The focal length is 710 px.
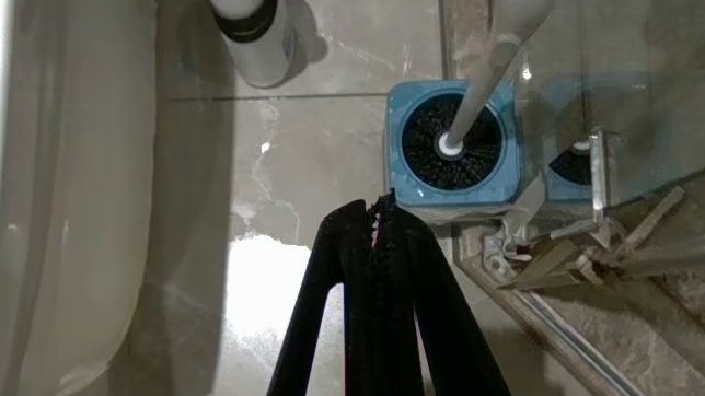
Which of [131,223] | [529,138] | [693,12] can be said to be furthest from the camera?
[131,223]

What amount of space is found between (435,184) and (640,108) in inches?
9.10

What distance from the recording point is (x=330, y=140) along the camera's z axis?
2.400 ft

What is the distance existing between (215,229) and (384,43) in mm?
261

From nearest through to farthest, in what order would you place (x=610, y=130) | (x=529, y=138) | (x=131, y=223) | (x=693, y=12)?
1. (x=693, y=12)
2. (x=610, y=130)
3. (x=529, y=138)
4. (x=131, y=223)

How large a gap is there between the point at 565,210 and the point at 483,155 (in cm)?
12.1

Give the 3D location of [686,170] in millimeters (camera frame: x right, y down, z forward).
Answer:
(135, -10, 295)

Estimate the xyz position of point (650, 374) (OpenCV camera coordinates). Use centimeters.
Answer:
(27.0, 16.2, 64.2)

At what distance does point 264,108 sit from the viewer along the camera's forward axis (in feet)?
2.418

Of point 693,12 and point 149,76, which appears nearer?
point 693,12

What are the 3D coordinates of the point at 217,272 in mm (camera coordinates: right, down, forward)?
(-141, 78, 710)

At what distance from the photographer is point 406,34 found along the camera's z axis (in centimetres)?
74.8

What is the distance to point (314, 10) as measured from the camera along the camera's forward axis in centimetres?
75.4

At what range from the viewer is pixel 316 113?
2.414 ft

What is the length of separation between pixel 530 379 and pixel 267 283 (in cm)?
27.7

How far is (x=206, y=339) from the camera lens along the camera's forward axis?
2.294ft

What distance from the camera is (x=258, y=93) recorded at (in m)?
0.739

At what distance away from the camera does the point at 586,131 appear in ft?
1.330

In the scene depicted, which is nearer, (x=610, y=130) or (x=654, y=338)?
(x=610, y=130)

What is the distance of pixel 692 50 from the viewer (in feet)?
0.944

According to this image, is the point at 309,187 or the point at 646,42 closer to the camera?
the point at 646,42

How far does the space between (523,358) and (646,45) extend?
0.426 meters

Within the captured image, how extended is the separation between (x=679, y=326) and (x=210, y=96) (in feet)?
1.686
